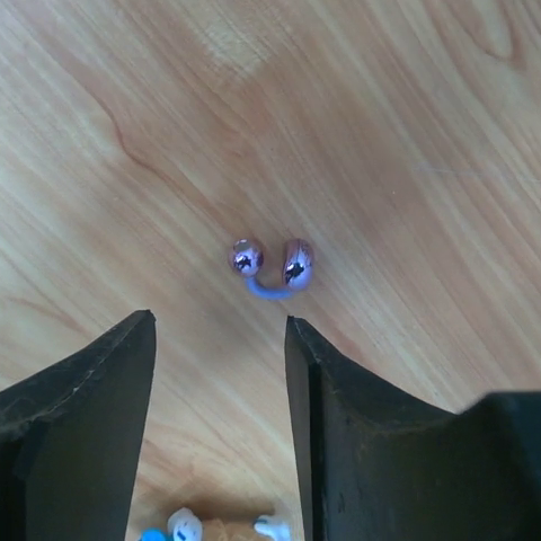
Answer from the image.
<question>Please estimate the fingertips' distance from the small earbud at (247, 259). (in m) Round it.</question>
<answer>0.03 m.</answer>
